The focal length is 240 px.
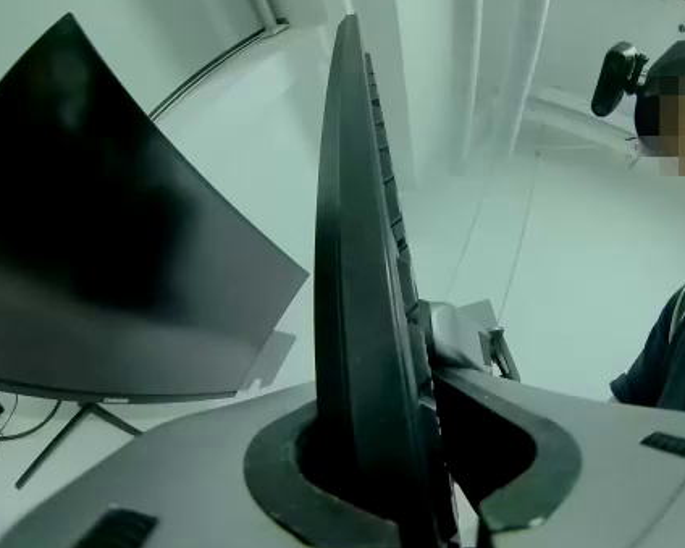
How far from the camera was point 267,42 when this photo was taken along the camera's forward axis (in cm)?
56.0

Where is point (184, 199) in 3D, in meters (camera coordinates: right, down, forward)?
(-0.213, -0.093, 0.304)

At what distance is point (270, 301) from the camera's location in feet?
1.944

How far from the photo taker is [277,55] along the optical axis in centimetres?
50.3

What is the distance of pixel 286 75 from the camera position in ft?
1.827

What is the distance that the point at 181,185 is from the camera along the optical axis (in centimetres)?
29.0

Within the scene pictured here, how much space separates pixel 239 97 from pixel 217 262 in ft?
1.287

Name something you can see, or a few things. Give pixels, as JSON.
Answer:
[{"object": "monitor", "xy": [67, 262]}, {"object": "keyboard", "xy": [361, 311]}]

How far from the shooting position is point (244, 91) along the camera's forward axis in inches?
19.20

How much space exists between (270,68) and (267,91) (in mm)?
59

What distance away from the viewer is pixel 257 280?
0.513m

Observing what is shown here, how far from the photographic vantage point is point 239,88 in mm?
475

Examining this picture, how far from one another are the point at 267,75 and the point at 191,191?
0.433 meters

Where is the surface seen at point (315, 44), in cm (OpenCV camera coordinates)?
(-11.9, -66.6, 56.0)
